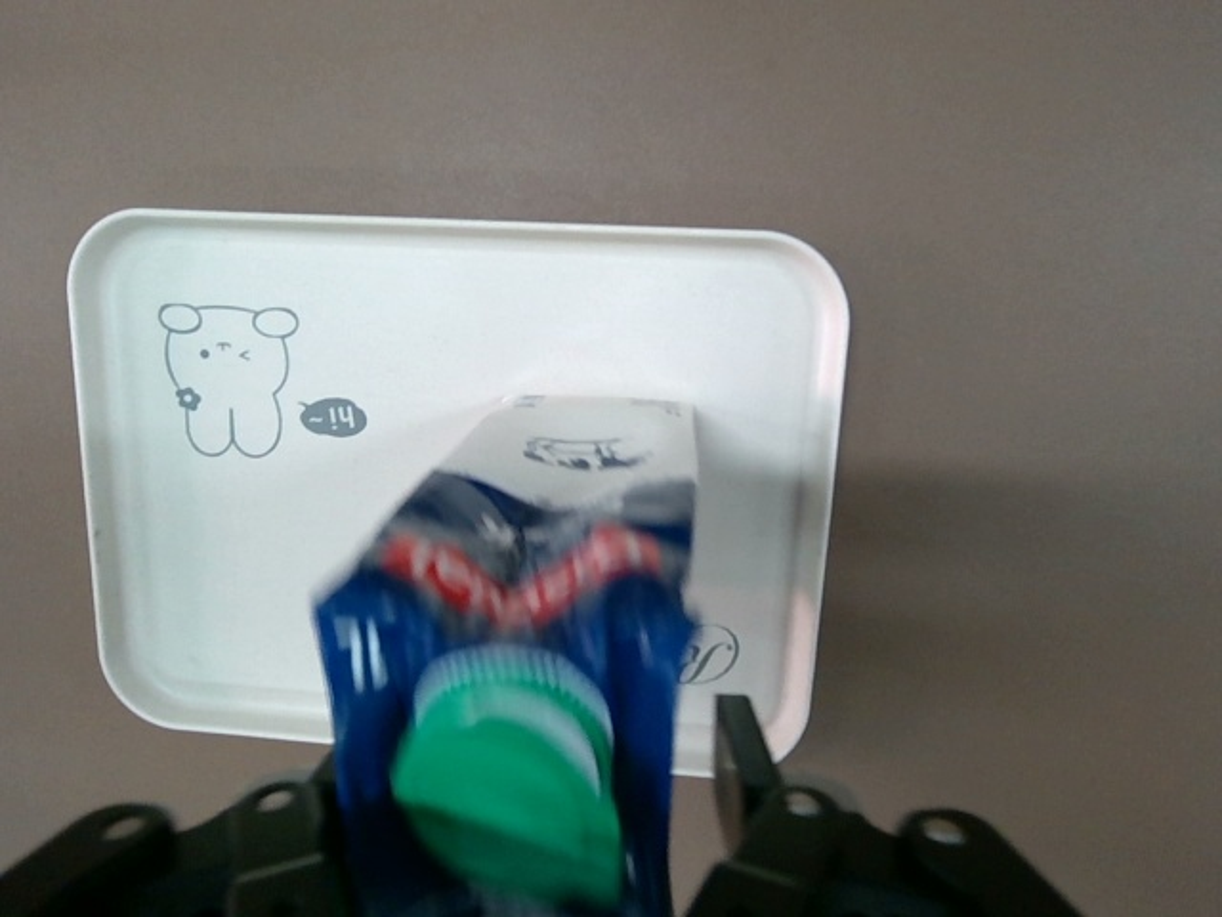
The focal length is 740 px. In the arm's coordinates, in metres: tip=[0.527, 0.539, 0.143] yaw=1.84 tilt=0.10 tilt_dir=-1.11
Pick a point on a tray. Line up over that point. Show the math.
Tray: pixel (249, 459)
Spot straight below the gripper: (620, 556)
Offset right in the image ~ -0.159 m
Offset up in the image ~ 0.042 m
Image right, in the arm's axes = (cos(yaw), sin(yaw)) = (cos(1.84), sin(1.84)) = (-0.266, 0.964)
Image up, in the arm's axes = (-sin(yaw), cos(yaw)) = (-0.964, -0.266)
Move = offset right * image right + offset up * image up = -0.159 * (-0.266, 0.964) + 0.042 * (-0.964, -0.266) = (0.002, -0.164) m
New position = tip + move = (0.527, 0.539) + (0.002, -0.164) = (0.529, 0.375) m
Distance to move = sqrt(0.002**2 + (-0.164)**2) = 0.164 m
Lined up before moving (within 0.02 m)? 0.164 >= 0.02, so no
